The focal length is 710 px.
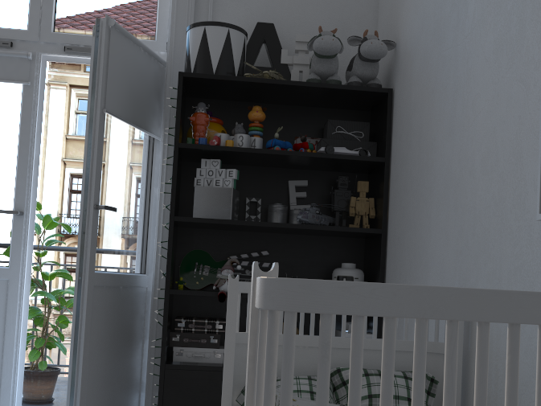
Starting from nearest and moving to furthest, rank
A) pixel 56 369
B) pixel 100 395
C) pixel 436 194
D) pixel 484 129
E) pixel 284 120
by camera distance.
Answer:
pixel 484 129, pixel 436 194, pixel 100 395, pixel 284 120, pixel 56 369

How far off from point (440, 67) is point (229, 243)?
1.31 metres

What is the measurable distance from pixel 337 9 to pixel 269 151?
94 centimetres

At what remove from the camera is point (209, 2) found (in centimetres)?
347

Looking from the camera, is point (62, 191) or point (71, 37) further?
point (62, 191)

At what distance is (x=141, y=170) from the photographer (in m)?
3.31

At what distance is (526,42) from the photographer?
176 cm

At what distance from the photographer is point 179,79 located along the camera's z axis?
3.01 m

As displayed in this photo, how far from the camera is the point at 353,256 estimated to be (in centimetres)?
332

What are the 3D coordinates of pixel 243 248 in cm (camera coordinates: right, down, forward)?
(-12, 21, 328)

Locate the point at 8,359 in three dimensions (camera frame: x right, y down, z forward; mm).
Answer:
(-1229, 736, 3319)

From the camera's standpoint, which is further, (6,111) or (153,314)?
(6,111)

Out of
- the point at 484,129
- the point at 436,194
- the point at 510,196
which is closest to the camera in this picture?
the point at 510,196

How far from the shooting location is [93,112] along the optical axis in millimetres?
2926

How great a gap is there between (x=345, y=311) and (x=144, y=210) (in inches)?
109

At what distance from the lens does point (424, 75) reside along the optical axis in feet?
8.62

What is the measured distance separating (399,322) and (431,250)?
45cm

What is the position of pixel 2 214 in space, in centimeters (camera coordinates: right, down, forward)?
(-128, 6, 341)

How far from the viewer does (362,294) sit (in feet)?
2.20

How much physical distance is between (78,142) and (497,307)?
85.7ft

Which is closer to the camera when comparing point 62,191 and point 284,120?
point 284,120

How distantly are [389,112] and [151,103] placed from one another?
3.61ft

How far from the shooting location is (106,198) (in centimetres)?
300
